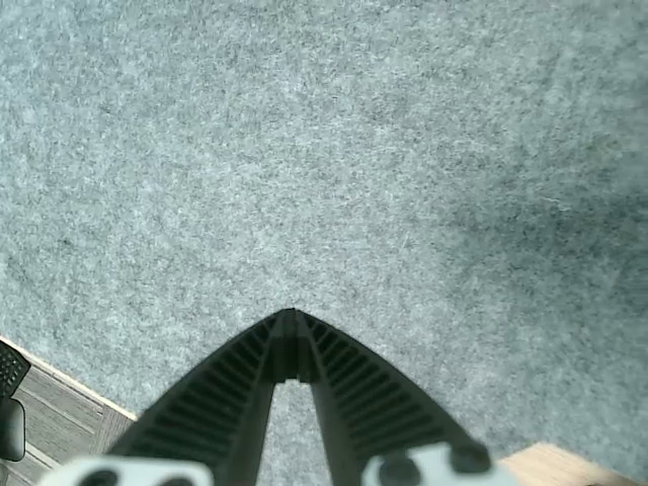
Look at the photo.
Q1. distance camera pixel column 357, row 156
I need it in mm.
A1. The camera is 216 mm from pixel column 357, row 156.

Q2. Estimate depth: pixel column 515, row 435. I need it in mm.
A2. I'd say 199 mm.

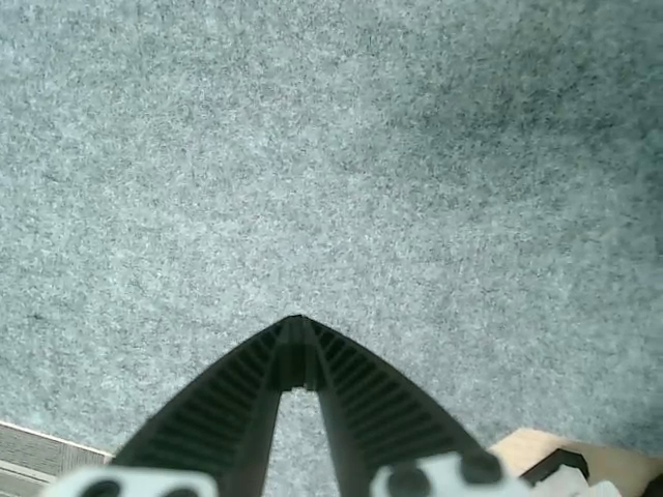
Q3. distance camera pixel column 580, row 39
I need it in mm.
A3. The camera is 198 mm from pixel column 580, row 39.

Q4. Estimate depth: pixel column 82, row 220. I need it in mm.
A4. I'd say 248 mm.

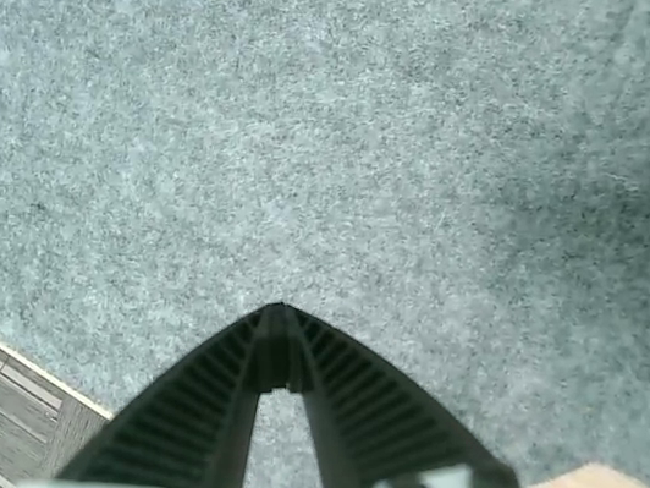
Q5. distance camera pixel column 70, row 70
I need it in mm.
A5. The camera is 268 mm from pixel column 70, row 70.

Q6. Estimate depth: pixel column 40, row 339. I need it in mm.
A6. I'd say 284 mm.

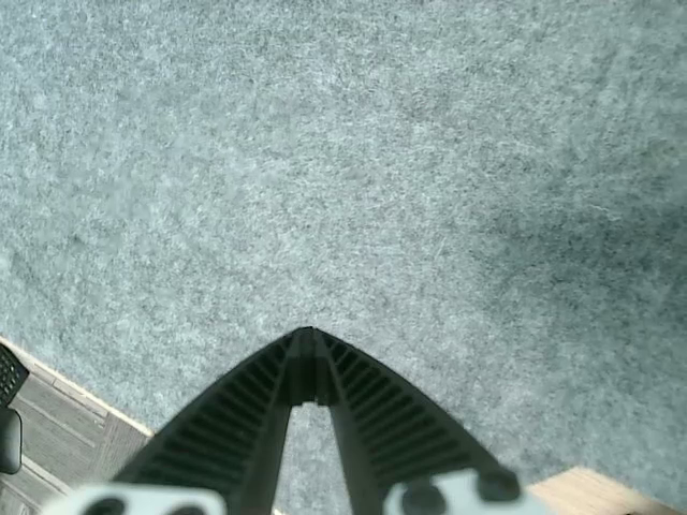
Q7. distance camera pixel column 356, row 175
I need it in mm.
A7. The camera is 220 mm from pixel column 356, row 175.

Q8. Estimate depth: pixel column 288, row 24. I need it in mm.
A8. I'd say 226 mm.

